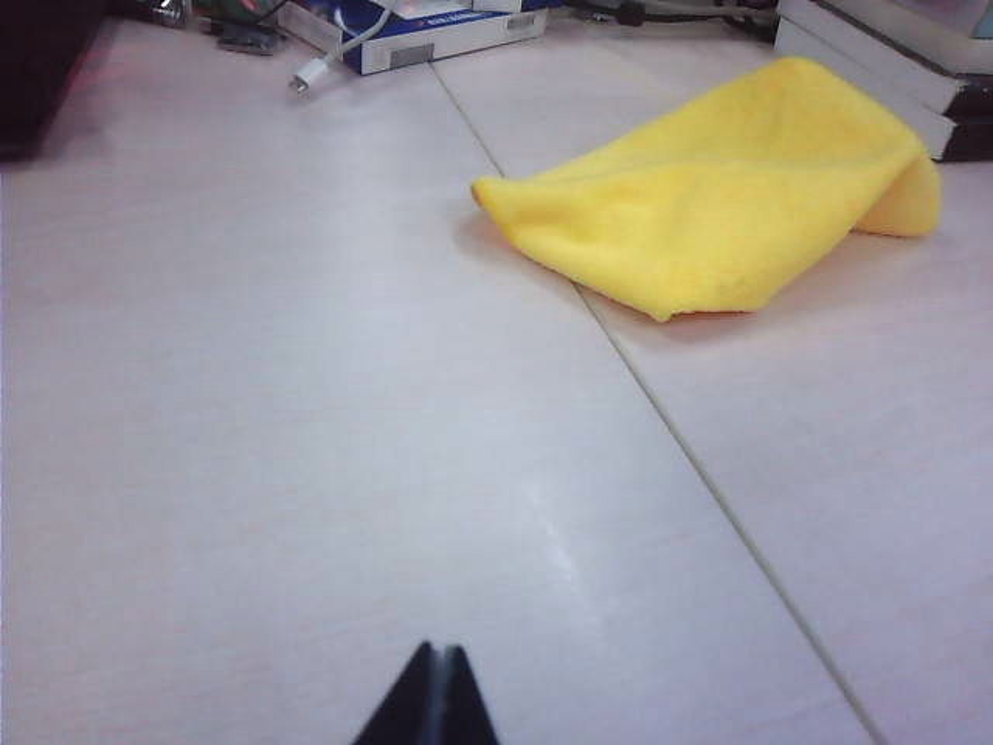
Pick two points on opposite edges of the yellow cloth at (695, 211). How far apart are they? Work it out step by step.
Physical size ~ 19.2 cm
Edges: (554, 268), (907, 128)
Apparent size = sqrt((907 - 554)**2 + (268 - 128)**2) = 380 px
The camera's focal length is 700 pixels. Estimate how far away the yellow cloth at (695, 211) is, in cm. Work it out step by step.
Distance from the camera = focal length * physical size / apparent size = 700 * 19.2 / 380 = 35.4 cm
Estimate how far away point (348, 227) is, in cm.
34.5
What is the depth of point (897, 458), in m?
0.278
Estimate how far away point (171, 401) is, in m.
0.252
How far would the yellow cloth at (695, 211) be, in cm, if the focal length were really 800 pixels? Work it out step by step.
Distance from the camera = focal length * physical size / apparent size = 800 * 19.2 / 380 = 40.4 cm
